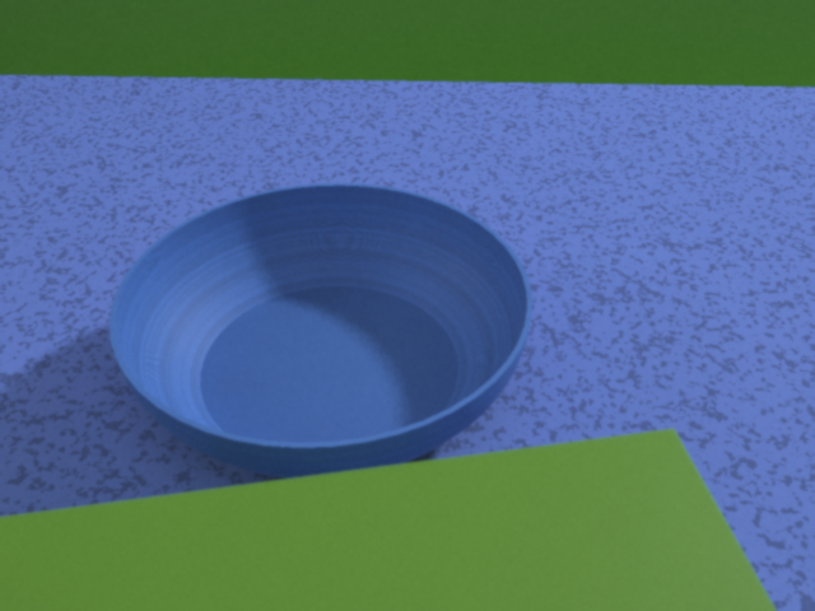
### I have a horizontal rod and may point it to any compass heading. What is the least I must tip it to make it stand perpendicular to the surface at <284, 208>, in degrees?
~10°.

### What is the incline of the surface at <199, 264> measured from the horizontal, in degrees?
~62°.

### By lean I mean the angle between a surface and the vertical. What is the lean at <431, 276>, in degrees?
~47°.

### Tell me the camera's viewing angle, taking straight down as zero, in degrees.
~51°.

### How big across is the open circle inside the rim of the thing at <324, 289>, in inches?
~5.8 inches.

